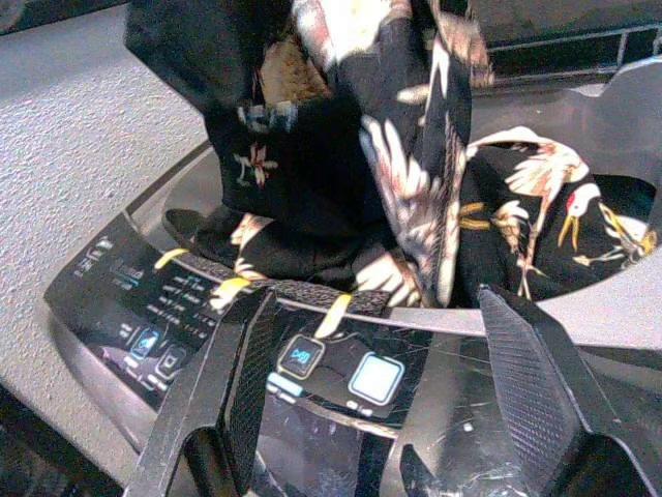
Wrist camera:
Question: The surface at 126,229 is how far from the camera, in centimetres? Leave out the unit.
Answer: 38.7

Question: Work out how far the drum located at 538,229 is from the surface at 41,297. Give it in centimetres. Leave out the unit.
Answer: 42.2

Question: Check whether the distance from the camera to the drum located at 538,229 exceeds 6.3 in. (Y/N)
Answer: Y

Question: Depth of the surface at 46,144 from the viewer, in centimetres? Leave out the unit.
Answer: 50.7

